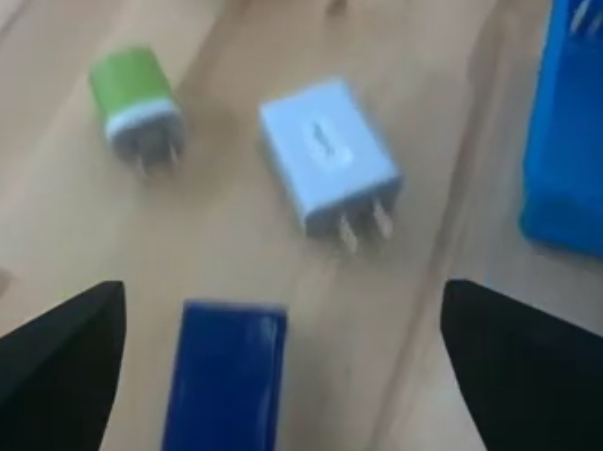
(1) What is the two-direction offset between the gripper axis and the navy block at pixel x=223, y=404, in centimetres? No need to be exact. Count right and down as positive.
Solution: (-1, 7)
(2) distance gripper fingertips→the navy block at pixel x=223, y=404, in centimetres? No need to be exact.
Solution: 8
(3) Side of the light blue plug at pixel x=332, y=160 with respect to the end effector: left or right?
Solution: right
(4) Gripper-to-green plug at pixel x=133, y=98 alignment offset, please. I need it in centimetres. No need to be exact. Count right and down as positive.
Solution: (-5, -2)
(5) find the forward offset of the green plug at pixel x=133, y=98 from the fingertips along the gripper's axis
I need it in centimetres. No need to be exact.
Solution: 11
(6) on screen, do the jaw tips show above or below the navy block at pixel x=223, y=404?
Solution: above
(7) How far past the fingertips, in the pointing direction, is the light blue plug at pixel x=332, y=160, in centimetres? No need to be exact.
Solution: 9
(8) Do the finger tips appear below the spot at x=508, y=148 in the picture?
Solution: yes
